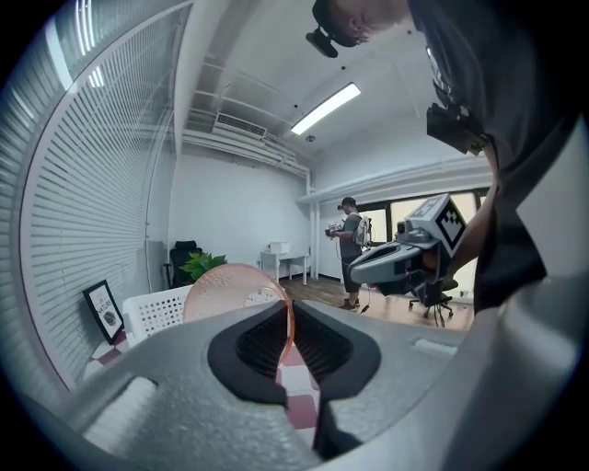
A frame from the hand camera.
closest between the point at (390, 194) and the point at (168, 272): the point at (168, 272)
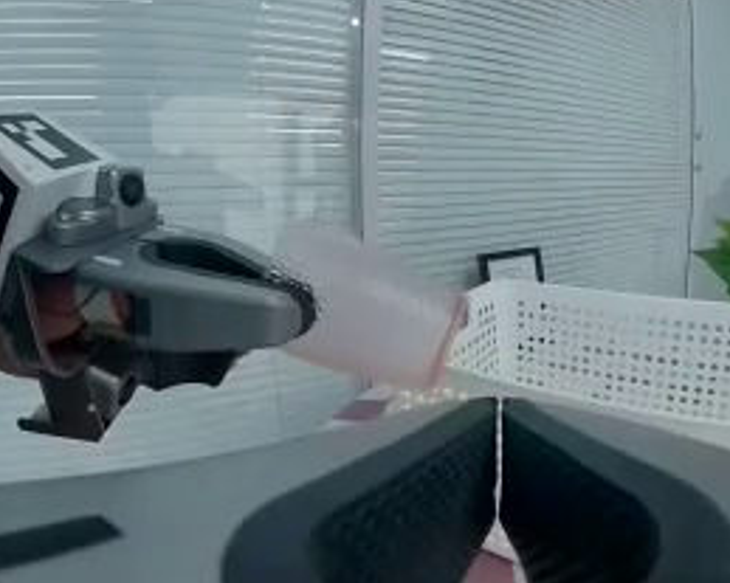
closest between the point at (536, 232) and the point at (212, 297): the point at (212, 297)
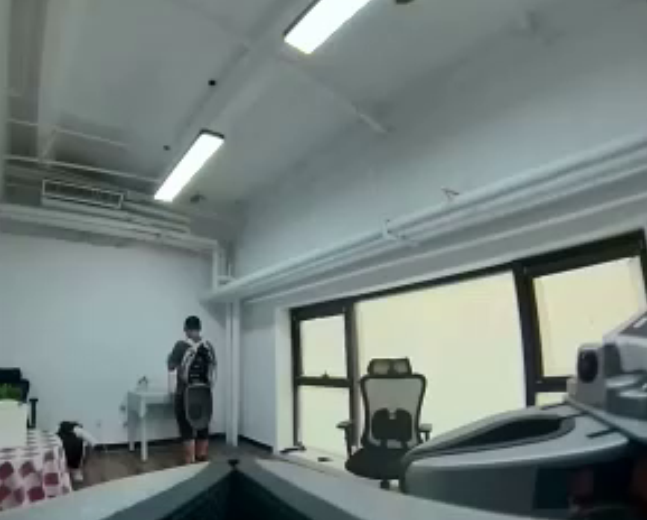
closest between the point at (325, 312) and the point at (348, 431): the point at (348, 431)
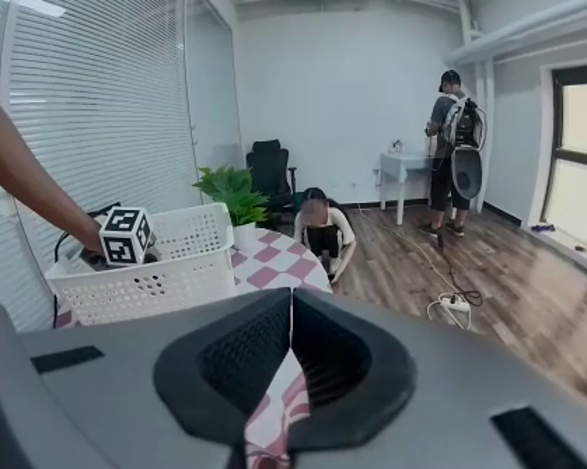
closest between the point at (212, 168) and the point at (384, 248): the point at (212, 168)
